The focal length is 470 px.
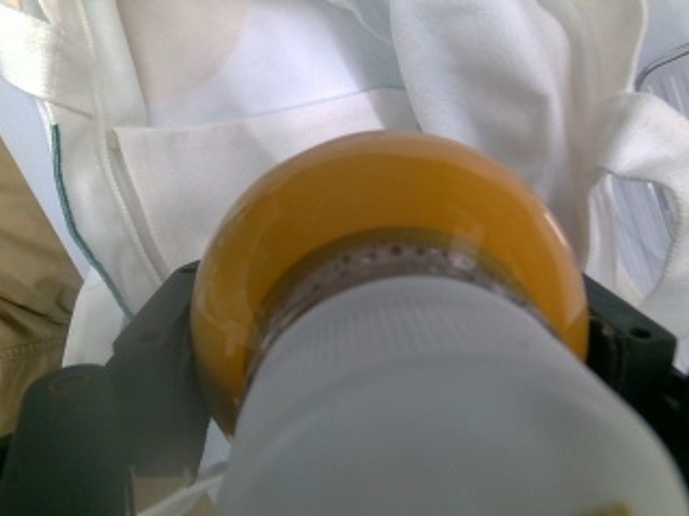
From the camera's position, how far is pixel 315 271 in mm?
84

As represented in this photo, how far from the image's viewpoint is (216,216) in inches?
9.27

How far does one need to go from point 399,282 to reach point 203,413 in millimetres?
52

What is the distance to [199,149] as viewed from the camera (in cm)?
23.2

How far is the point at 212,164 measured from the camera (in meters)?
0.234

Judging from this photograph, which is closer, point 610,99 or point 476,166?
point 476,166

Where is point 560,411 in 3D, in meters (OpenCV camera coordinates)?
(0.026, 0.019, 0.057)

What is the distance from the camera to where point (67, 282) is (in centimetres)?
36.4

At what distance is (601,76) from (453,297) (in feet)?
0.368

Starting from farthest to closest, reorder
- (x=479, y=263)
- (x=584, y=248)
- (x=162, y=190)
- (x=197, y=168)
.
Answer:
(x=197, y=168) > (x=162, y=190) > (x=584, y=248) > (x=479, y=263)

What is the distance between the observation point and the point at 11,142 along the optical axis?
24.1 cm

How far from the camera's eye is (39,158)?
9.49 inches

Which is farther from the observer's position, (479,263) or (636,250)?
(636,250)

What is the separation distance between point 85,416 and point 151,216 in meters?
0.141

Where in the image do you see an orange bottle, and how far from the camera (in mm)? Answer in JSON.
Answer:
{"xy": [386, 216], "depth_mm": 87}

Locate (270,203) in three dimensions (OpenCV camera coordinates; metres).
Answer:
(-0.014, -0.010, 0.088)

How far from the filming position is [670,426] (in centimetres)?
8.4

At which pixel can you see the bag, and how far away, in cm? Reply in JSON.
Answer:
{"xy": [302, 87], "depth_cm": 23.1}

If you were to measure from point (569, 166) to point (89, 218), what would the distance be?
16.6 centimetres
